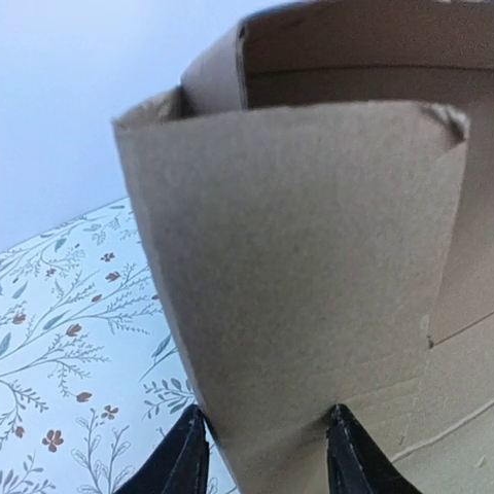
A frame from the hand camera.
left or right to line up w/ the paper box near [371, 252]?
right
In the gripper frame, how far must I translate up or down so I'm aligned with the paper box near [371, 252]? (Unit: centimetres)
5.6 up
